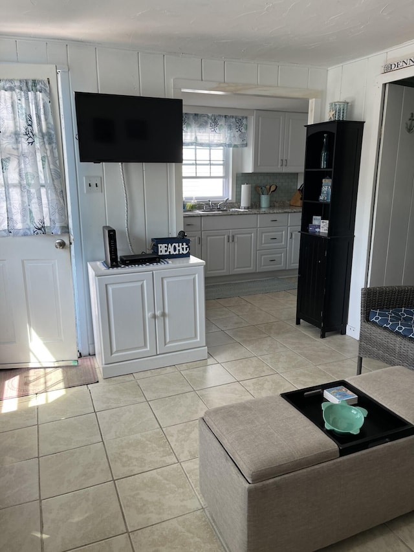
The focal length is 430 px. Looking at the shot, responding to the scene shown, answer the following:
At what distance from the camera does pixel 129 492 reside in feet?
6.35

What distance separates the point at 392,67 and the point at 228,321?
2511 mm

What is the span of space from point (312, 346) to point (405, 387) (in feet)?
5.42

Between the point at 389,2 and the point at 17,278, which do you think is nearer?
the point at 389,2

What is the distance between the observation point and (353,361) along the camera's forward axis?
10.7 feet

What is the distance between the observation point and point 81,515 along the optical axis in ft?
5.93

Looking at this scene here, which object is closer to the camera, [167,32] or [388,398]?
[388,398]

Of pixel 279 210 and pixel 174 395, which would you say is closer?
pixel 174 395

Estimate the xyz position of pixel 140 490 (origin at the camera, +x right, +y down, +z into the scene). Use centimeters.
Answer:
(-31, 98, 195)

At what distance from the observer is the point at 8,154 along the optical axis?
2.83 meters

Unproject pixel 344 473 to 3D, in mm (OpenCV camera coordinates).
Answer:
(489, 702, 1514)

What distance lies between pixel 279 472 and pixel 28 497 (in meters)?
1.20

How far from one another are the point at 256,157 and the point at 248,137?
32 cm

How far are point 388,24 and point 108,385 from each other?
115 inches

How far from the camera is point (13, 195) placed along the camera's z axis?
2873 mm

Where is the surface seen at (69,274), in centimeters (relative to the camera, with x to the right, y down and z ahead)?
(-100, -1, 310)

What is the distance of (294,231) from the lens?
5672 millimetres

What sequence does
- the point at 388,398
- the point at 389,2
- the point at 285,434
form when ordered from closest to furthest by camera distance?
the point at 285,434 < the point at 388,398 < the point at 389,2

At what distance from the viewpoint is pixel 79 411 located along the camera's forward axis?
2.60 meters

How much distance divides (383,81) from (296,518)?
120 inches

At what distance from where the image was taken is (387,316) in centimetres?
273

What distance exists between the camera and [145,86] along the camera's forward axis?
3195 millimetres

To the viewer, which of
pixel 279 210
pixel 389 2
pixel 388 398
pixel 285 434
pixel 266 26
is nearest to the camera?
pixel 285 434
